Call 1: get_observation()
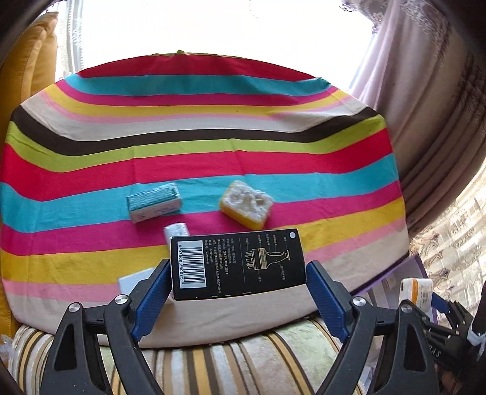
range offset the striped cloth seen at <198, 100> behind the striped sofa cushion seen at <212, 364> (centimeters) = 30.6
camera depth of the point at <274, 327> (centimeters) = 18.6
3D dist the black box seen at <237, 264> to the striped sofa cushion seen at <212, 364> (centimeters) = 12.4
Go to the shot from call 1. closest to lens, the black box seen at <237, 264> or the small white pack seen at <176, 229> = black box
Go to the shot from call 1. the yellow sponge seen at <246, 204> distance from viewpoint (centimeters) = 23.9
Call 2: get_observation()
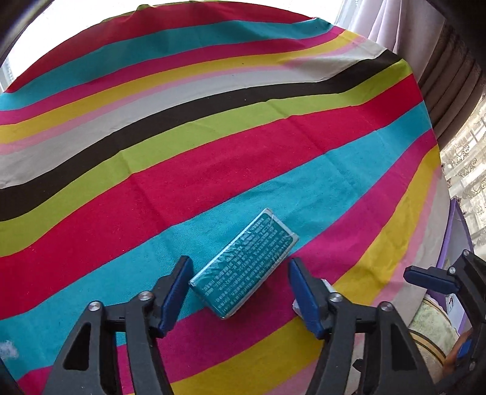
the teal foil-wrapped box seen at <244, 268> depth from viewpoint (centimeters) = 10.3
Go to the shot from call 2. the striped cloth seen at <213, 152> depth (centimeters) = 17.2
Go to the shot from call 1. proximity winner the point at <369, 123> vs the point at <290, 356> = point at <290, 356>
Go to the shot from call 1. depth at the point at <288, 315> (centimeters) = 19.3
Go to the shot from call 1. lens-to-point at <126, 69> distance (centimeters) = 33.2
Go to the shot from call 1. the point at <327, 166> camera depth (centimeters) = 38.7
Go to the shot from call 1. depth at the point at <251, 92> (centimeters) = 47.1
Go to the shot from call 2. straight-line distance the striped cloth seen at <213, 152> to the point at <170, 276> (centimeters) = 12.2
